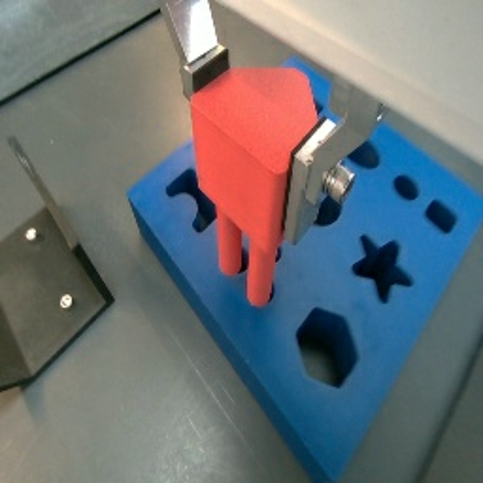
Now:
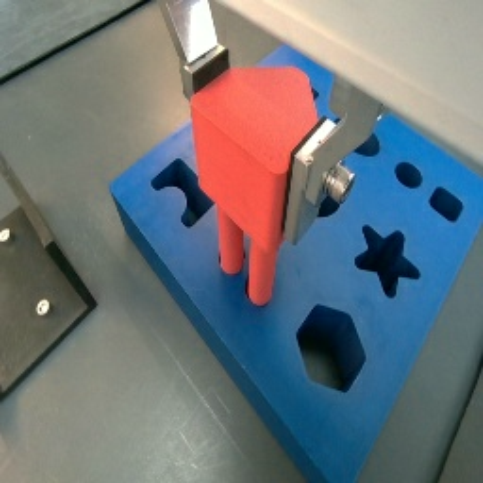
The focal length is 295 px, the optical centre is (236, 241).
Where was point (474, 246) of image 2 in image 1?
[470, 255]
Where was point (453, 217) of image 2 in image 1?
[448, 228]
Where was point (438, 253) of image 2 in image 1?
[431, 263]
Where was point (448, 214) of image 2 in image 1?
[443, 225]
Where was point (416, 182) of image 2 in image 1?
[413, 194]
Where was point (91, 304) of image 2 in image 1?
[109, 300]
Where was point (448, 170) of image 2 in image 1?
[444, 183]
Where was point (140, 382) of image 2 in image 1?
[153, 372]
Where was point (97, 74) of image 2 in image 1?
[114, 82]
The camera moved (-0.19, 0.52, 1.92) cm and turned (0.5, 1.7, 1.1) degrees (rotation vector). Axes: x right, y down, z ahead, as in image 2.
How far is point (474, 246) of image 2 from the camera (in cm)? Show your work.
Same point in image 1: (470, 255)
Lens distortion: small
Without the rotation = (470, 255) rotated by (-0.5, -1.7, -1.1) degrees = (456, 253)
Parallax in x = 456 − 474 = -18 px
Pixels from centre = 456 − 236 = 220 px
Depth = (focal length × move right − pixels from centre × move ahead) ÷ parallax = (295 × (-0.19) − 220 × 1.92) ÷ (-18) = (-56.05 − 422.4) ÷ (-18) = -478.45 ÷ (-18) = 26.6 cm
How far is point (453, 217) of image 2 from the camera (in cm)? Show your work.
Same point in image 1: (448, 228)
Lens distortion: small, but non-square pixels can throw off triangulation
Depth ≈ 24.2 cm
